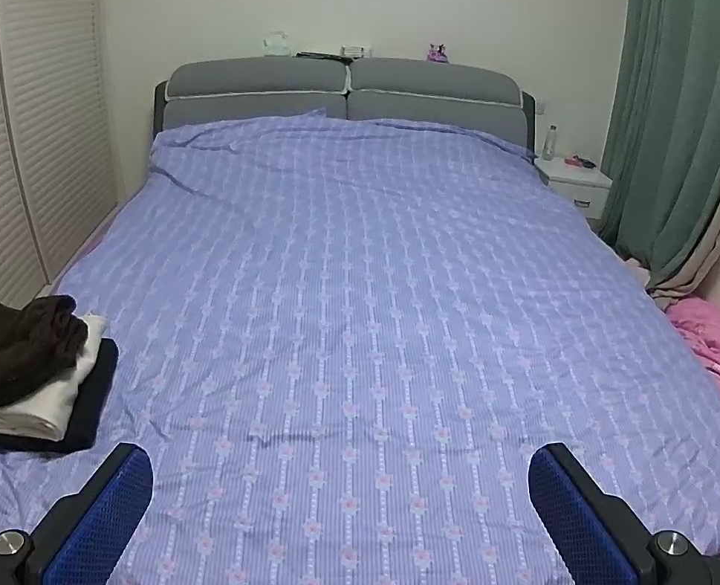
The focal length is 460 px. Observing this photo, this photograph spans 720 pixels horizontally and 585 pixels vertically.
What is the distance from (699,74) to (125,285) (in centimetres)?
228.9

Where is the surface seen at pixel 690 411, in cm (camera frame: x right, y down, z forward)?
(71.3, 24.3, 76.2)

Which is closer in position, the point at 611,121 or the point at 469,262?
the point at 469,262

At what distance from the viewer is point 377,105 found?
1952 millimetres

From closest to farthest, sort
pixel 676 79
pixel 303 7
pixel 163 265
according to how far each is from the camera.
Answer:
pixel 163 265, pixel 676 79, pixel 303 7

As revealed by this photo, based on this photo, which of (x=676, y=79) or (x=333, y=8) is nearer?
(x=676, y=79)

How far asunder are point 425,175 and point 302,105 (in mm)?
720

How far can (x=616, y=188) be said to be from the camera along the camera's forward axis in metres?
2.134

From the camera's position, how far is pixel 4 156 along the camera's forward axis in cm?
128.4

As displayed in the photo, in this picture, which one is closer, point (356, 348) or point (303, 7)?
point (356, 348)

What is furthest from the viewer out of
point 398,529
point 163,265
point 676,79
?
point 676,79

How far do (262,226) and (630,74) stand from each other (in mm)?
2111

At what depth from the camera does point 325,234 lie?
4.005 feet

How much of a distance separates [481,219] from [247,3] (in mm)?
1620

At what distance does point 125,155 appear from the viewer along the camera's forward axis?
2242 mm

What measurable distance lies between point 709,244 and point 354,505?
68.29 inches

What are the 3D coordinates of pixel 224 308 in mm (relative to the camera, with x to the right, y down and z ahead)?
(-287, 33, 930)

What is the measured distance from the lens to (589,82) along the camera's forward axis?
2.135 metres

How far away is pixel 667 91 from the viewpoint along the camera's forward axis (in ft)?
5.377

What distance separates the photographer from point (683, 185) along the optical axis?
159.1 cm

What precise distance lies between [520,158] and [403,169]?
0.685 metres

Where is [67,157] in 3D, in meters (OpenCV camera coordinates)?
(-1.364, -0.657, 1.756)

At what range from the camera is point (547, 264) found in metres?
1.205
